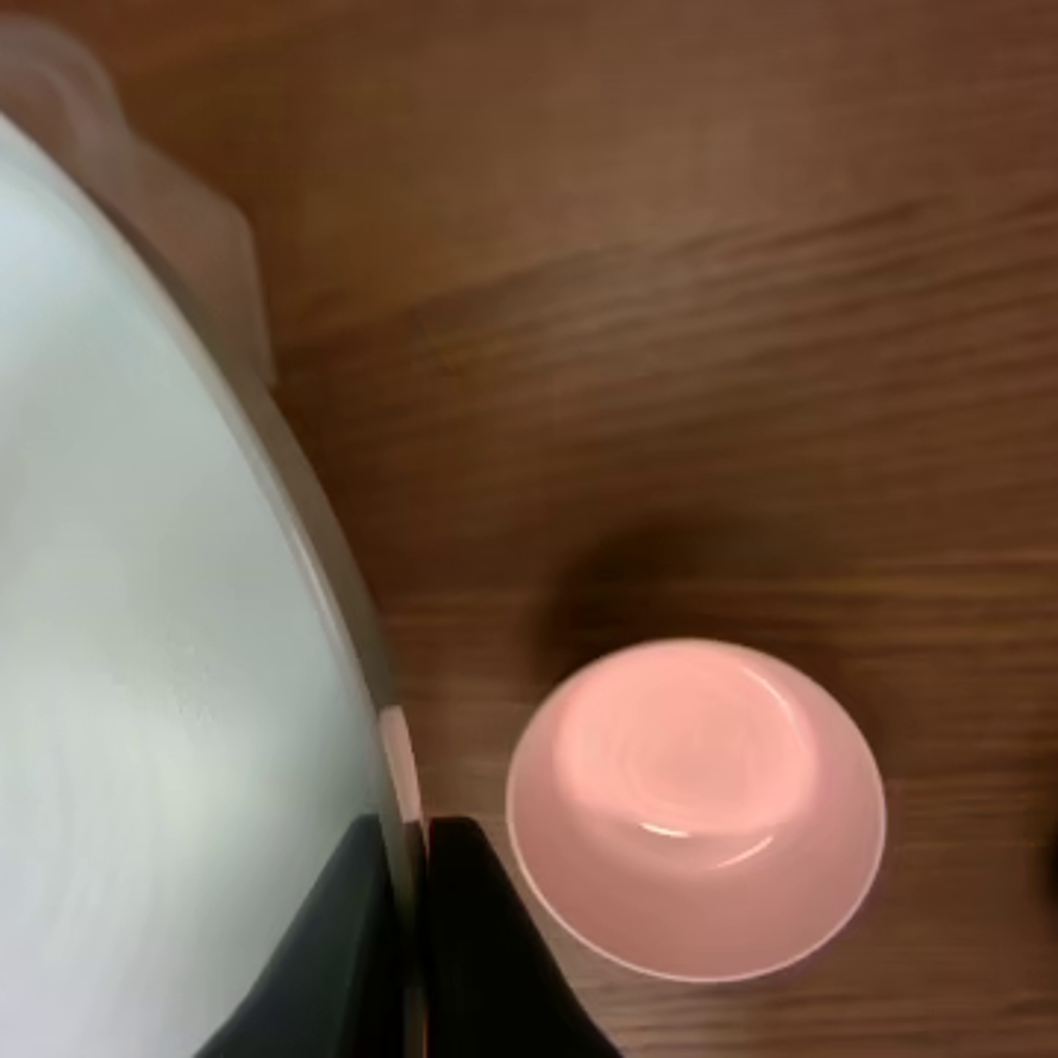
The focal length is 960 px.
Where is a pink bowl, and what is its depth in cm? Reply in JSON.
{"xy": [695, 806], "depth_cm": 35.9}
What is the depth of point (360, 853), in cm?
8.2
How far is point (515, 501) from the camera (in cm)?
35.9
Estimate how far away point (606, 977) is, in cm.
37.8
